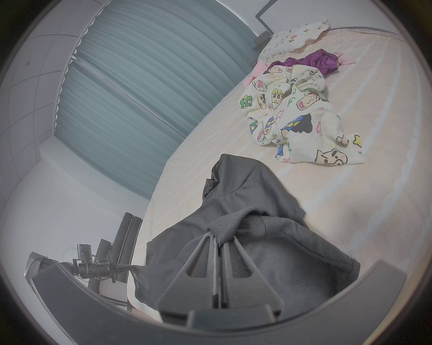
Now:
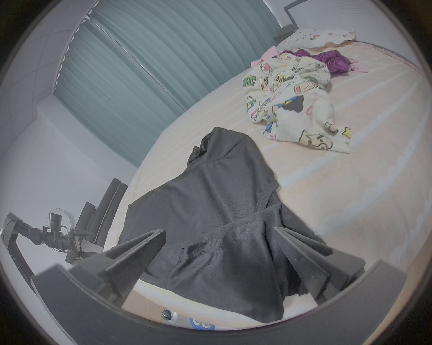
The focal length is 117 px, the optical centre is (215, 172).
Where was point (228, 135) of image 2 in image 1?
[238, 162]
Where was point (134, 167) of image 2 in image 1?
[144, 199]
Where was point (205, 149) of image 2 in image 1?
[218, 180]
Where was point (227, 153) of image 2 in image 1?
[242, 183]
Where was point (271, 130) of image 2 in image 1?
[283, 153]
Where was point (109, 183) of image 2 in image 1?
[121, 218]
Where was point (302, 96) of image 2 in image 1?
[309, 115]
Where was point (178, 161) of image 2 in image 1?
[191, 194]
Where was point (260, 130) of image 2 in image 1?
[271, 154]
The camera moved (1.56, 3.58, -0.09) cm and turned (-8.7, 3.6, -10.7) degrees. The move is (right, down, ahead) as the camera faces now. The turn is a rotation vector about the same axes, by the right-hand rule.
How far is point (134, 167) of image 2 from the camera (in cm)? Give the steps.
Same point in image 1: (144, 199)
Lens distortion: too large to triangulate
Depth ≈ 220.5 cm
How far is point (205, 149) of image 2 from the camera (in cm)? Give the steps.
Same point in image 1: (218, 180)
Lens distortion: small
Without the rotation = (218, 180) rotated by (8.7, -3.6, 10.7) degrees = (211, 162)
Disparity in y = 162 - 149 = 13 px
Pixels from centre = 162 - 172 = -10 px
Depth = (focal length * move down - pixels from centre * move ahead) / disparity = (117 * 3.58 - (-10) * (-0.09)) / 13 = (418.86 - 0.9) / 13 = 417.96 / 13 = 32.2 cm
